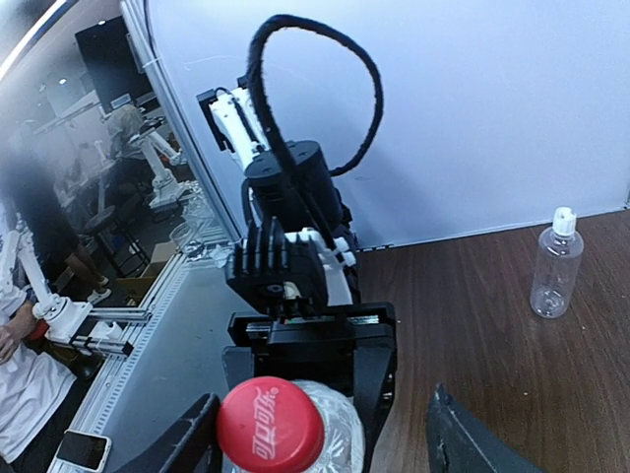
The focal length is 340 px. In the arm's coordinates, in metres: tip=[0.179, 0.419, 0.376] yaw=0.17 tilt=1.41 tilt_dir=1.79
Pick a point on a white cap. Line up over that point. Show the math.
White cap: at (565, 219)
Spot straight below the gripper: (325, 413)
Error right in the image ~ 0.279 m
Error up in the image ~ 0.261 m
Image right, in the arm's axes = (cos(yaw), sin(yaw)) = (cos(0.17), sin(0.17)) = (0.986, 0.169)
Image up, in the arm's axes = (-sin(yaw), cos(yaw)) = (-0.169, 0.986)
Move = error right * image right + error up * image up = 0.279 * (0.986, 0.169) + 0.261 * (-0.169, 0.986) = (0.231, 0.304) m
New position = tip + move = (0.179, 0.419) + (0.231, 0.304) = (0.410, 0.723) m
Distance to move = sqrt(0.231**2 + 0.304**2) = 0.382 m
Lined up already (within 0.02 m)? 0.382 >= 0.02, so no
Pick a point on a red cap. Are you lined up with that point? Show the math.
Red cap: at (270, 424)
Spot straight below the gripper: (325, 413)
Error right in the image ~ -0.010 m
Error up in the image ~ -0.010 m
Image right, in the arm's axes = (cos(yaw), sin(yaw)) = (cos(0.17), sin(0.17)) = (0.986, 0.169)
Image up, in the arm's axes = (-sin(yaw), cos(yaw)) = (-0.169, 0.986)
Move = error right * image right + error up * image up = -0.010 * (0.986, 0.169) + (-0.010) * (-0.169, 0.986) = (-0.008, -0.012) m
New position = tip + move = (0.179, 0.419) + (-0.008, -0.012) = (0.171, 0.407) m
Distance to move = sqrt((-0.008)**2 + (-0.012)**2) = 0.014 m
Lined up (within 0.02 m)? 0.014 < 0.02, so yes
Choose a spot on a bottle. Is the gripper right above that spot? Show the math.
Bottle: at (561, 243)
Spot straight below the gripper: (325, 413)
Error right in the image ~ 0.275 m
Error up in the image ~ 0.256 m
Image right, in the arm's axes = (cos(yaw), sin(yaw)) = (cos(0.17), sin(0.17)) = (0.986, 0.169)
Image up, in the arm's axes = (-sin(yaw), cos(yaw)) = (-0.169, 0.986)
Move = error right * image right + error up * image up = 0.275 * (0.986, 0.169) + 0.256 * (-0.169, 0.986) = (0.228, 0.299) m
New position = tip + move = (0.179, 0.419) + (0.228, 0.299) = (0.407, 0.718) m
Distance to move = sqrt(0.228**2 + 0.299**2) = 0.376 m
Lined up (within 0.02 m)? 0.376 >= 0.02, so no
